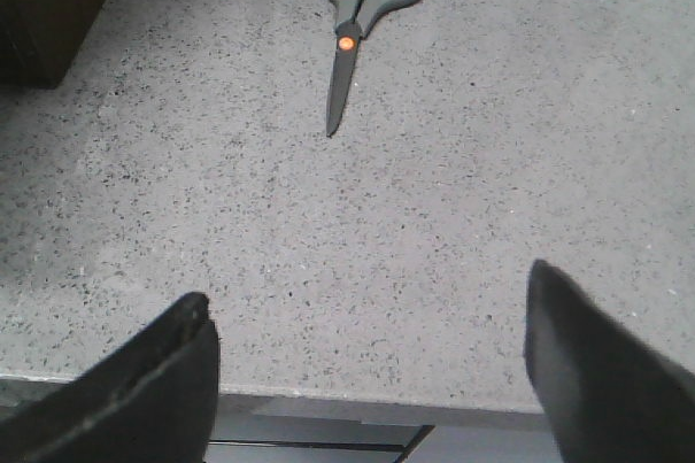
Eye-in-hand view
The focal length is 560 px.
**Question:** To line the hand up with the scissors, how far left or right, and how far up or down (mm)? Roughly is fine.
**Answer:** 8 mm left and 41 mm up

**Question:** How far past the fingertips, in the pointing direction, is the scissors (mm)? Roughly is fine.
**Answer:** about 348 mm

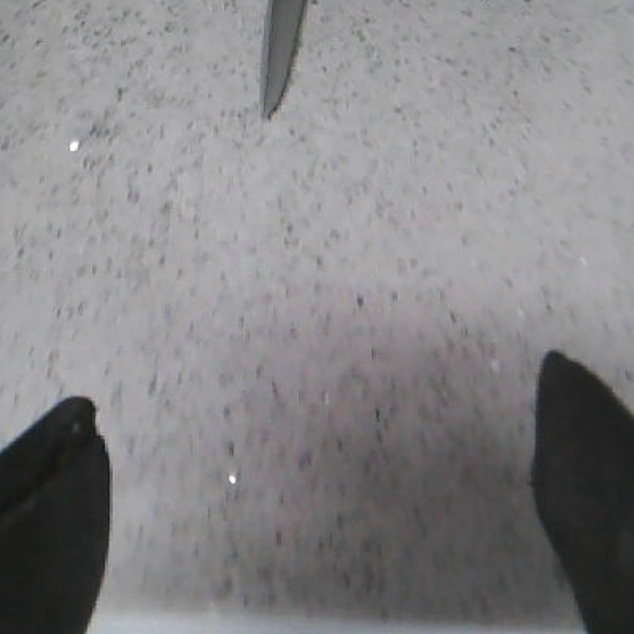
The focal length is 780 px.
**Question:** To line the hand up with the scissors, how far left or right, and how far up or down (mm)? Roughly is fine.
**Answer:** 14 mm left and 46 mm up

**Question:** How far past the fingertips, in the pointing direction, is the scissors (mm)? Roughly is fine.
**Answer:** about 201 mm

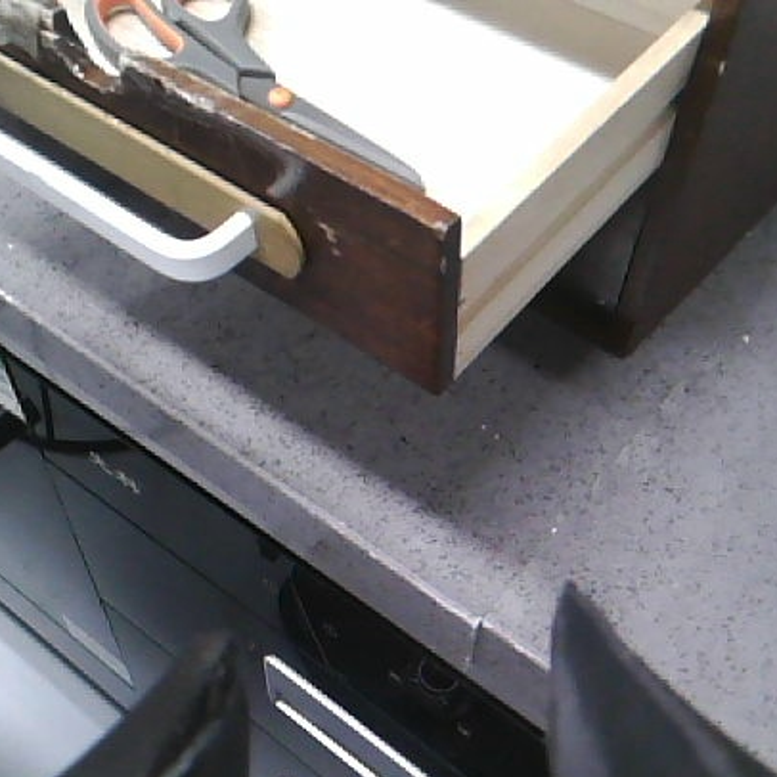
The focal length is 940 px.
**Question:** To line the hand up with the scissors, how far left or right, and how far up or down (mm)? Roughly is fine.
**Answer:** 85 mm left and 85 mm up

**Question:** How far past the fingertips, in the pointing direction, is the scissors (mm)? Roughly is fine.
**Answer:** about 363 mm

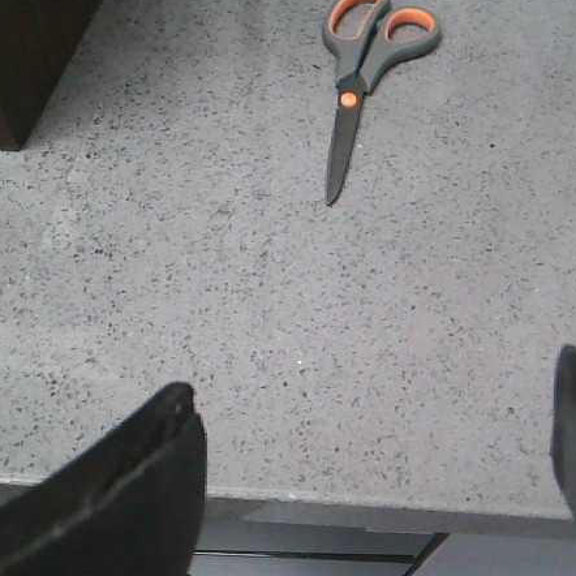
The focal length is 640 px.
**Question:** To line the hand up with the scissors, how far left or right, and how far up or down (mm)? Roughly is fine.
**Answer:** 8 mm left and 42 mm up

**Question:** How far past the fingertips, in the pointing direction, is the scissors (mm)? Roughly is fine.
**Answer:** about 350 mm

